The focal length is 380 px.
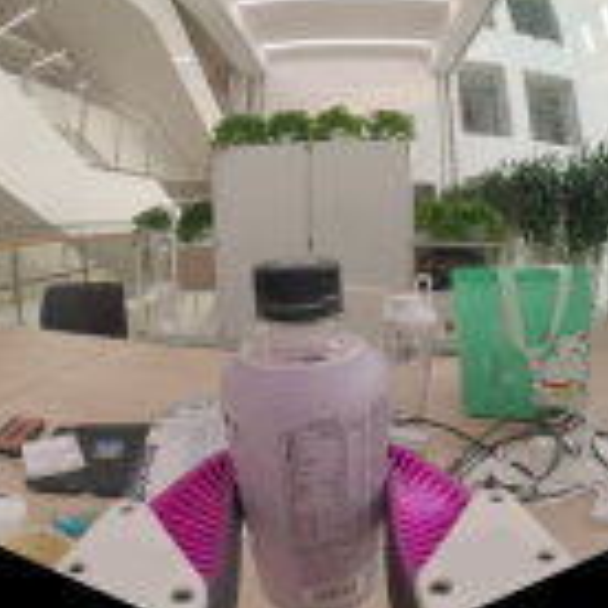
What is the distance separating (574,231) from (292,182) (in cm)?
275.0

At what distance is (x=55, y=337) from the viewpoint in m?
1.094

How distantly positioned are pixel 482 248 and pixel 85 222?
4084 millimetres

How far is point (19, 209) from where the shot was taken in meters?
2.900

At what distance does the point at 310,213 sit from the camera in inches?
114.31

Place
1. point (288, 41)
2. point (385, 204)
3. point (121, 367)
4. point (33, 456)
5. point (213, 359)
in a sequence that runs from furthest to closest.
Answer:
point (288, 41) → point (385, 204) → point (213, 359) → point (121, 367) → point (33, 456)

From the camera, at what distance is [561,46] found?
3938 millimetres

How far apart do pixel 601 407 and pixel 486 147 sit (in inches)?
255.25

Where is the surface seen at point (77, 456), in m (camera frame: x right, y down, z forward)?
(-0.316, 0.214, 0.437)

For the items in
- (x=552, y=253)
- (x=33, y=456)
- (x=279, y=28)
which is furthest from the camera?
(x=279, y=28)

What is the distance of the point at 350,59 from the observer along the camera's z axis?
6742 millimetres

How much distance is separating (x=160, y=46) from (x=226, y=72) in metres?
3.098

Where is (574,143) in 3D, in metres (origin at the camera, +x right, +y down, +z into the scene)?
(4.158, -2.441, 4.404)

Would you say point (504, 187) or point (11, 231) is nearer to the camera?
point (11, 231)

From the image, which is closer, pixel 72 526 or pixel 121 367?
pixel 72 526

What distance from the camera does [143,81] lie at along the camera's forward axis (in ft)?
15.946

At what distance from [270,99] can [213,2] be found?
2710 mm

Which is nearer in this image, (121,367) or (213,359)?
(121,367)

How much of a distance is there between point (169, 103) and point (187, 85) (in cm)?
41.5

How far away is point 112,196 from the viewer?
426.2 cm

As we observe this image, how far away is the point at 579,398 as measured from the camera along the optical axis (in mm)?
530

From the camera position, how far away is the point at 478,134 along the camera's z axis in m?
5.839

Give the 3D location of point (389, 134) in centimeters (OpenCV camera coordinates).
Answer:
(67.8, -134.2, 279.3)
